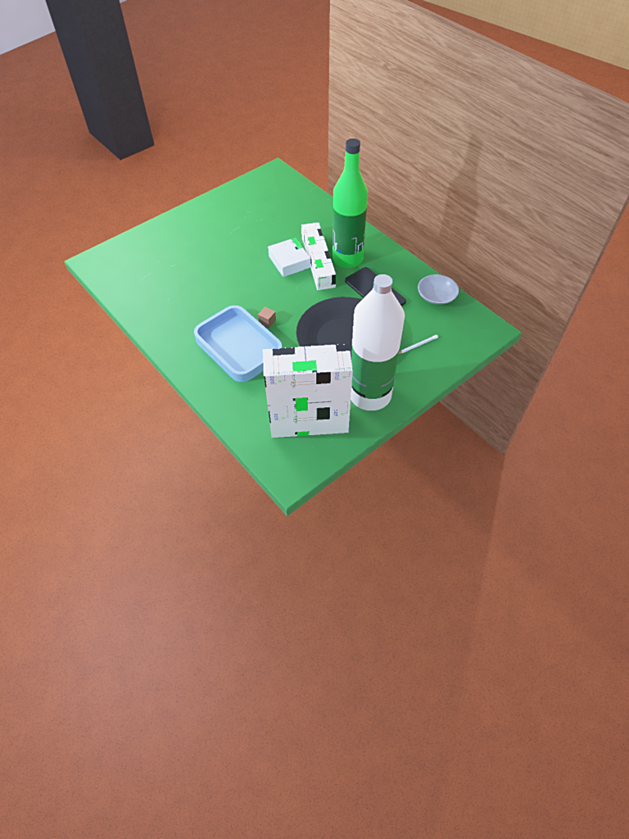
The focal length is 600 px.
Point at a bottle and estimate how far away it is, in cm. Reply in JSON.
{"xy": [376, 346], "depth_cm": 106.3}
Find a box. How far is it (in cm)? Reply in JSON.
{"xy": [289, 257], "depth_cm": 144.1}
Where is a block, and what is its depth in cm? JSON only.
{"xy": [267, 317], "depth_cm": 133.6}
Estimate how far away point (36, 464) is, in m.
2.010
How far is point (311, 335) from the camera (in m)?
1.331
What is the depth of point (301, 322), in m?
1.335
